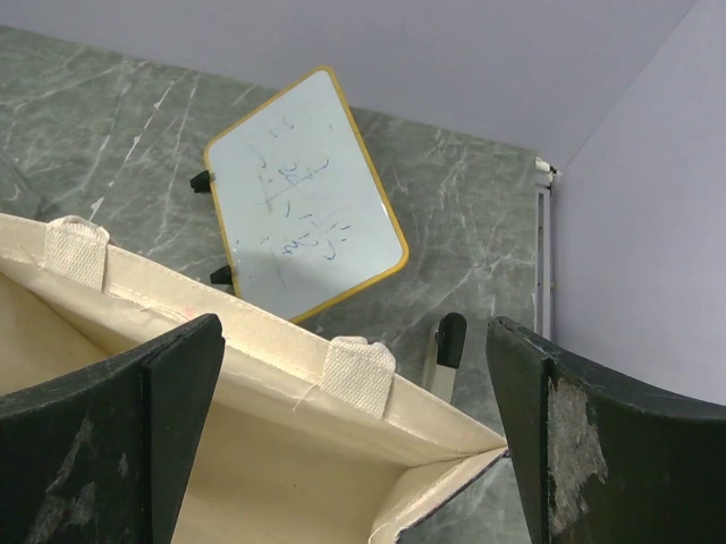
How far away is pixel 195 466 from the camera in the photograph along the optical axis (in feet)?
1.476

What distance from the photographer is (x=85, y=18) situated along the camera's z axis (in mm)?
680

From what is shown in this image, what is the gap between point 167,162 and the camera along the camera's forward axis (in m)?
0.631

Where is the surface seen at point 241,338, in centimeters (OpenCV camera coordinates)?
(-7.4, 3.9, 25.3)

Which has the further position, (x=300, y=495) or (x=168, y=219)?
(x=168, y=219)

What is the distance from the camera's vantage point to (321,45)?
25.37 inches

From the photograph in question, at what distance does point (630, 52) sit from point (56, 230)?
64.5 centimetres

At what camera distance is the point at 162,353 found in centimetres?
10.3

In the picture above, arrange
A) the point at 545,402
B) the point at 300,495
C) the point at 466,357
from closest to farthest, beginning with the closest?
the point at 545,402
the point at 300,495
the point at 466,357

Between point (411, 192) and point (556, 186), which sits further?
point (556, 186)

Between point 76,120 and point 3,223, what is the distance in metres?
0.482

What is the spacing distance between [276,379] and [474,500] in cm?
33.6

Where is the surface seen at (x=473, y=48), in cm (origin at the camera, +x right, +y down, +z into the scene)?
(13.8, -30.0, 60.1)

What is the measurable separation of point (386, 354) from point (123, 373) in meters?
0.158

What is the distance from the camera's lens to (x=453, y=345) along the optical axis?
50.5 centimetres

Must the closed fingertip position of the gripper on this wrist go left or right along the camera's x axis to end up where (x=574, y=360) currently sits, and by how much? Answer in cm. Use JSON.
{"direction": "right", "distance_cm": 4.9}

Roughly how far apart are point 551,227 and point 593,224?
11.3 cm

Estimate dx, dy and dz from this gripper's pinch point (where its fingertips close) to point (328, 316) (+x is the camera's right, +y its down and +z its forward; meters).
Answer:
(-0.051, 0.043, 0.407)

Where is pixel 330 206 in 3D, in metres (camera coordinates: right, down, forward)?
(-0.046, -0.070, 0.503)

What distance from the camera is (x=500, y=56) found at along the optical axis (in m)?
0.603

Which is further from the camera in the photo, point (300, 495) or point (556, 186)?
point (556, 186)

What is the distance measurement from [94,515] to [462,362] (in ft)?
1.655

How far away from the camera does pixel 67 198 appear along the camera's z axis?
0.584 meters

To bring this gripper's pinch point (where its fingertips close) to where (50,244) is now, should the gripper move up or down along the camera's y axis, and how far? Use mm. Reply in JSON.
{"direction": "up", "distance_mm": 31}

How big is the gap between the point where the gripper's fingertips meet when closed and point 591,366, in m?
0.073

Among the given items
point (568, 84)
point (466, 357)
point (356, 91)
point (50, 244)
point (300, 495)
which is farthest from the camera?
point (356, 91)

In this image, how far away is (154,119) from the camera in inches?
26.16
